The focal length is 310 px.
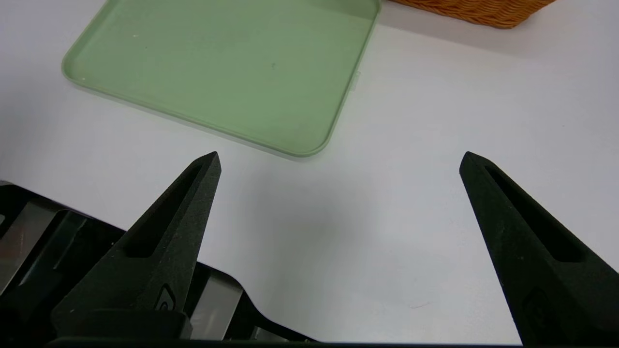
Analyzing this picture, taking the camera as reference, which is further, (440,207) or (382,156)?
(382,156)

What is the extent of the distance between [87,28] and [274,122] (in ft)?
1.01

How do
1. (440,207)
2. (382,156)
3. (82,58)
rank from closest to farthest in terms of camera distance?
(440,207) < (382,156) < (82,58)

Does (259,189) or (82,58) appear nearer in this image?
(259,189)

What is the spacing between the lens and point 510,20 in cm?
38.9

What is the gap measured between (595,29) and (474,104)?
7.87 inches

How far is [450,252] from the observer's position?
320mm

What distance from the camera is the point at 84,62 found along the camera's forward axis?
42.4cm

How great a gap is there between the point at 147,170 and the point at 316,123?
0.682 ft

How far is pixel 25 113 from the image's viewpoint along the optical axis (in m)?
0.40

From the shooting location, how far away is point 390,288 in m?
0.31

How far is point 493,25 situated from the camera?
408mm

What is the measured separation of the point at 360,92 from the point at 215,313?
0.994ft

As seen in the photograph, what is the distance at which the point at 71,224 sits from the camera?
431 mm

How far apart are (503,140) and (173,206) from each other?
37.6 centimetres

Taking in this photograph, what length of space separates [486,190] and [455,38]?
383mm

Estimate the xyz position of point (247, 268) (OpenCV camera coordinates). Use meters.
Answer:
(-0.067, 0.096, 0.325)

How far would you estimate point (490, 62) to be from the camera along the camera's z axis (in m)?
0.39

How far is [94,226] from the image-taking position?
408mm

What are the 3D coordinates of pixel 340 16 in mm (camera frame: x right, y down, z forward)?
(39, -219, 427)

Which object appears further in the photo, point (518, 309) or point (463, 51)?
point (463, 51)

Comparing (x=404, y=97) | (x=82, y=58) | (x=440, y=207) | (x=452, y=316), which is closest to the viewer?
(x=452, y=316)

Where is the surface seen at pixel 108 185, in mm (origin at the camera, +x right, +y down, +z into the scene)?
(-238, 11, 364)
